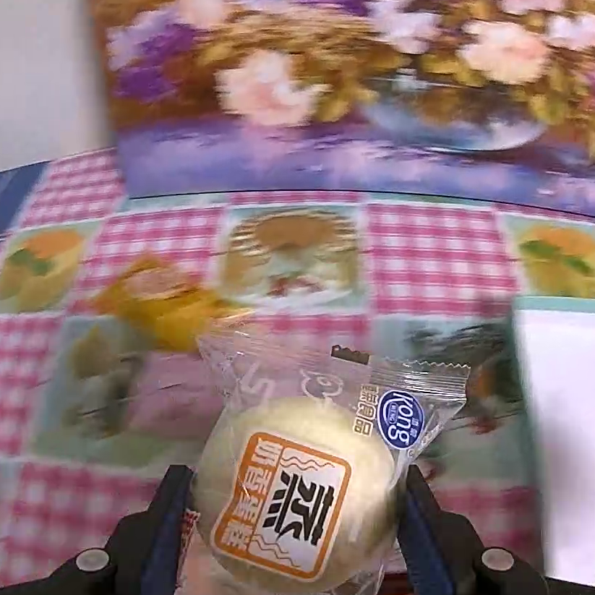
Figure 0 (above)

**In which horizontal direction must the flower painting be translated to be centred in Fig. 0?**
left

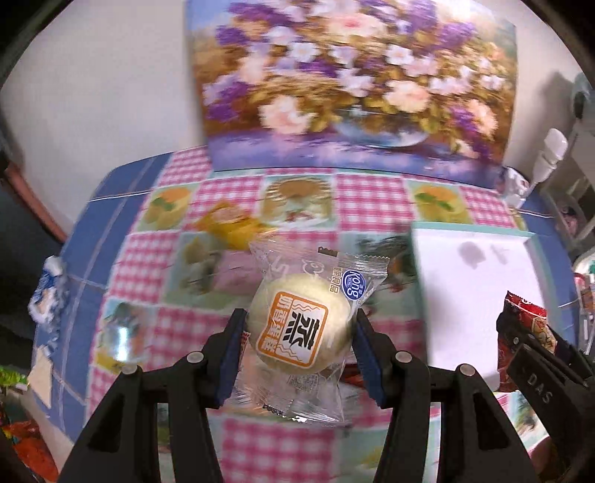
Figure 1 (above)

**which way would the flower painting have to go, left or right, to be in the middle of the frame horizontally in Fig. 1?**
left

